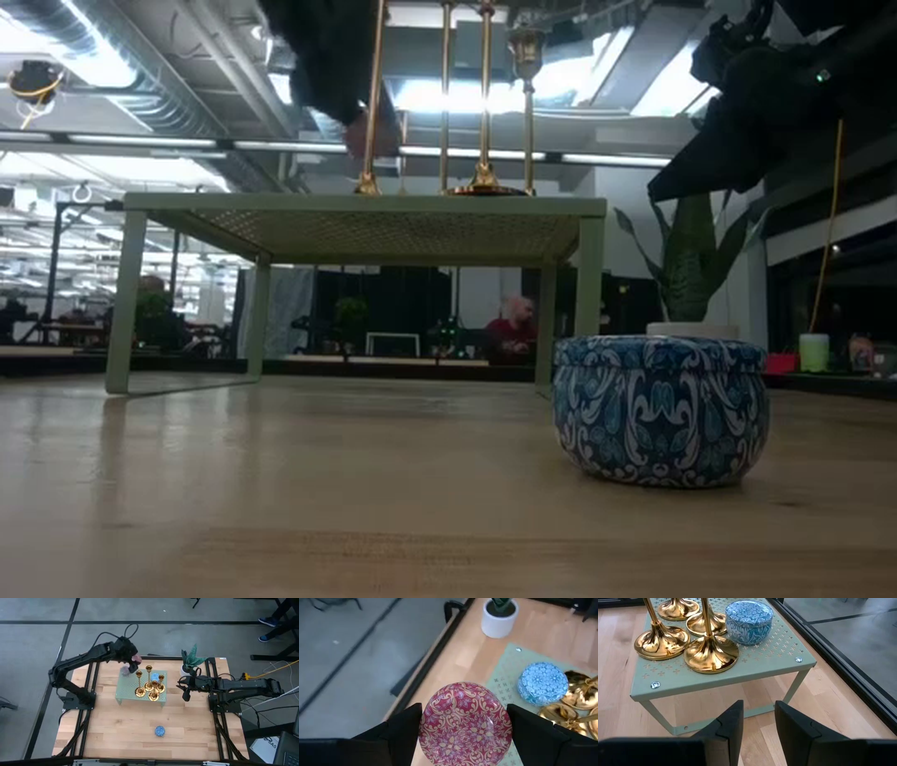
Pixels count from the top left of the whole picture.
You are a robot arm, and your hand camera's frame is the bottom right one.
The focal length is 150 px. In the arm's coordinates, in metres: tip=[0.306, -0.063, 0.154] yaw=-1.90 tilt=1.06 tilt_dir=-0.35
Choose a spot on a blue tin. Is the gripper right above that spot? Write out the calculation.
Blue tin: at (748, 622)
Where the gripper would land: (747, 761)
Offset right in the image ~ -0.009 m
Offset up in the image ~ 0.111 m
Image right, in the arm's axes = (cos(yaw), sin(yaw)) = (cos(-1.90), sin(-1.90)) = (-0.323, -0.946)
Image up, in the arm's axes = (-sin(yaw), cos(yaw)) = (0.946, -0.323)
Move = offset right * image right + offset up * image up = -0.009 * (-0.323, -0.946) + 0.111 * (0.946, -0.323) = (0.108, -0.027) m
Goal = tip + move = (0.306, -0.063) + (0.108, -0.027) = (0.414, -0.090) m
Distance to move = sqrt(0.108**2 + (-0.027)**2) = 0.111 m
Lined up (within 0.02 m)? 0.111 >= 0.02, so no
